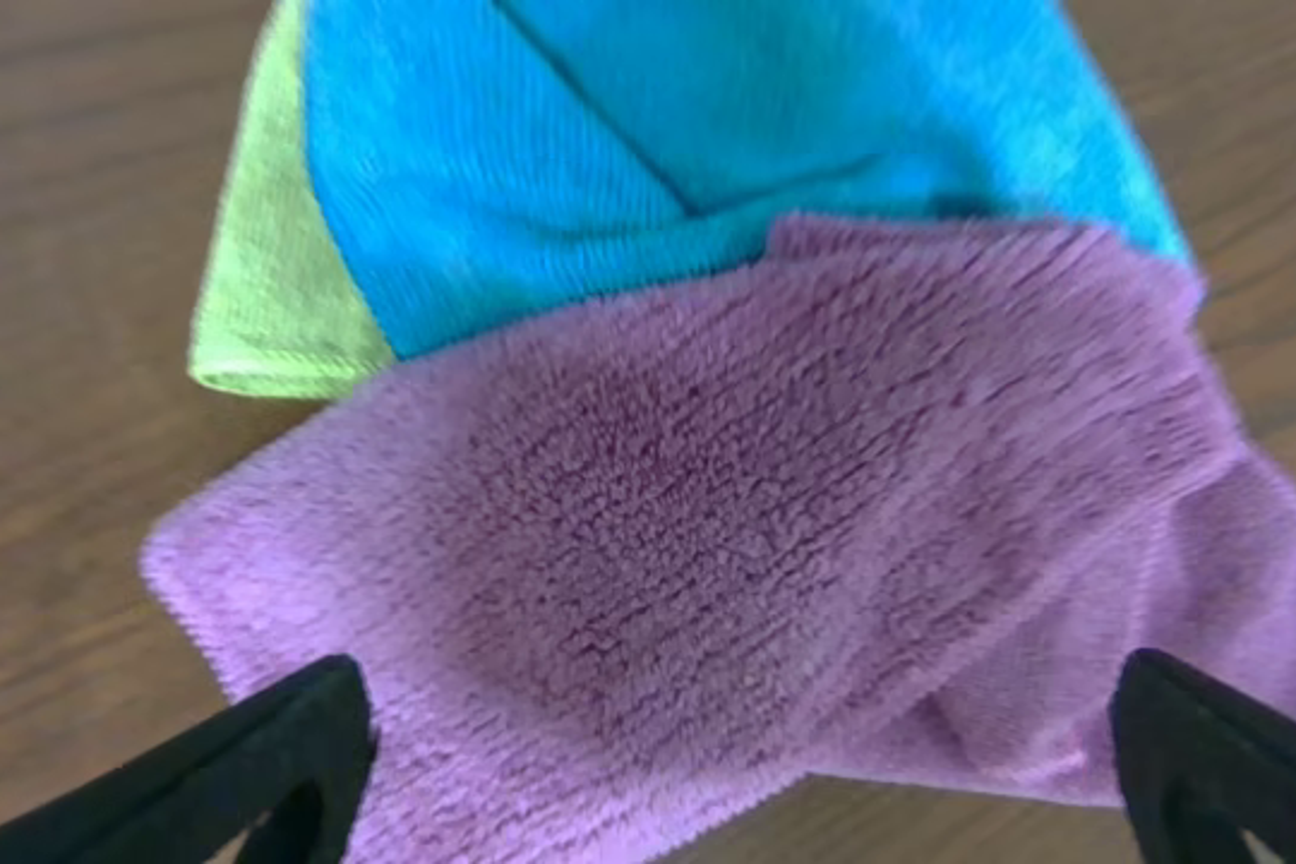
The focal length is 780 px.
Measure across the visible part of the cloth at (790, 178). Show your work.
Physical span: about 17.4 cm
Opposite edges: (313, 178), (1153, 178)
Span in the image = 1153 - 313 = 840 px
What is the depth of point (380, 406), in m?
0.146
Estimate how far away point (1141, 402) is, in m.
0.147
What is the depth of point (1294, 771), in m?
0.066
